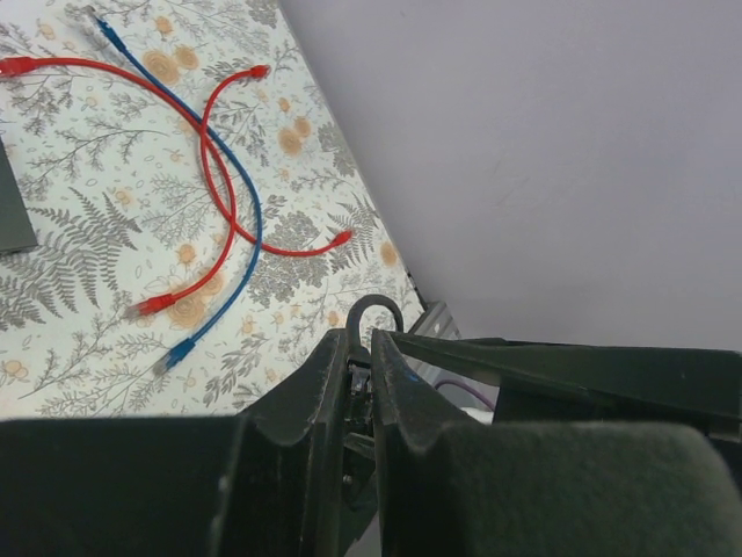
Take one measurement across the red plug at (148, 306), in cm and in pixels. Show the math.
Real size ≈ 4.6 cm
Opposite edges: (125, 314), (174, 298)
Size in pixels = sqrt((174 - 125)^2 + (314 - 298)^2) = 52 px
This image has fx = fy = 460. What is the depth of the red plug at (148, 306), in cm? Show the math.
Depth = focal length * real size / size in pixels = 460 * 4.6 / 52 = 40.7 cm
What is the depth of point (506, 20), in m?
0.56
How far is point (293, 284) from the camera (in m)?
0.58
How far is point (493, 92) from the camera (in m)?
0.61
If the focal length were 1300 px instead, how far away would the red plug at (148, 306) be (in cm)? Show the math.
Depth = focal length * real size / size in pixels = 1300 * 4.6 / 52 = 115.0 cm
